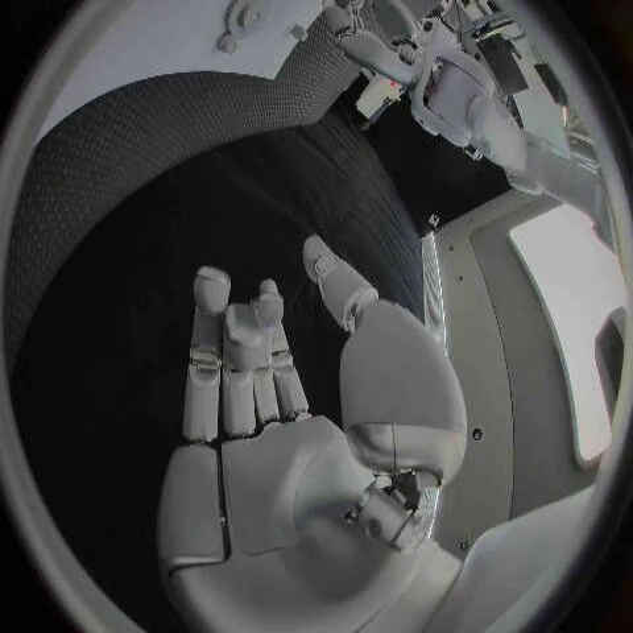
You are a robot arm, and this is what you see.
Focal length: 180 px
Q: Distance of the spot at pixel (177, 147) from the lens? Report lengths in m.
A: about 0.184 m
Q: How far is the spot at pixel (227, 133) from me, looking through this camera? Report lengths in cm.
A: about 26.6 cm
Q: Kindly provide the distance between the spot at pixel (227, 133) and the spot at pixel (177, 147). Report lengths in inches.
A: about 4.9 in
